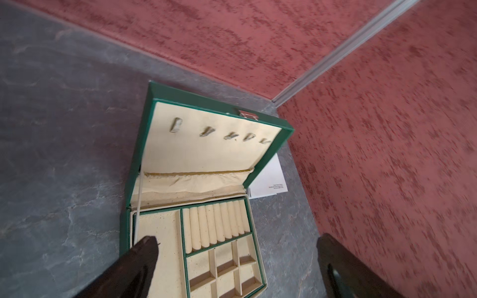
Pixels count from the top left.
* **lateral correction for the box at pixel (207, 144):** left by 4.3 centimetres
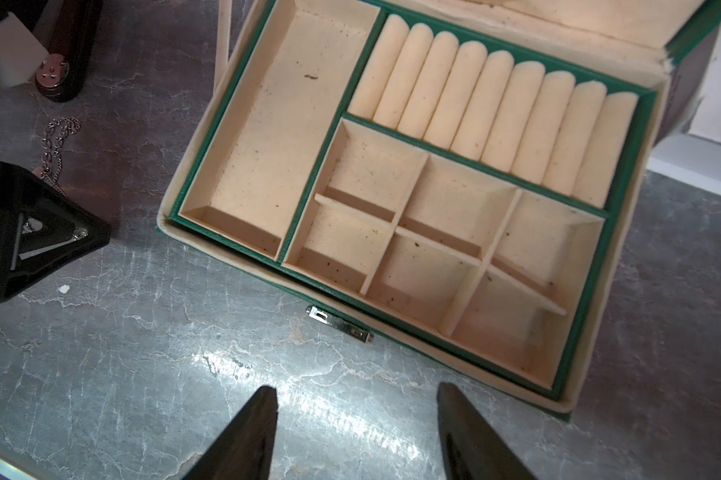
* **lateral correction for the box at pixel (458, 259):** right by 5.7 centimetres
